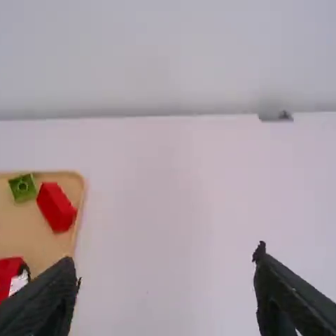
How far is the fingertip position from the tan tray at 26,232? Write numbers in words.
thirty-one centimetres
